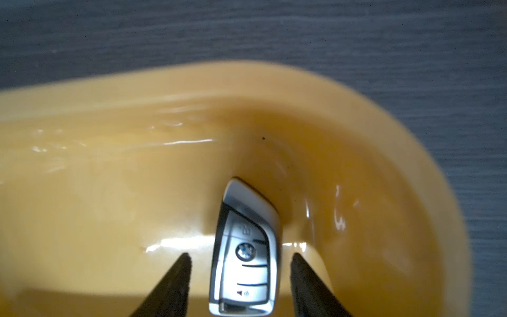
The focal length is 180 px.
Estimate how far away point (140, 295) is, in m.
0.12
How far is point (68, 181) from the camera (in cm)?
11.1
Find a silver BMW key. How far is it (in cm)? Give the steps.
Pixel: (245, 264)
Edge pixels: (214, 245), (279, 251)
Apparent size = sqrt((279 - 214)**2 + (251 - 245)**2) = 65 px
Real size ~ 3.3 cm
Depth = focal length * real size / apparent size = 180 * 3.3 / 65 = 9.1 cm
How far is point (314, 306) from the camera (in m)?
0.07
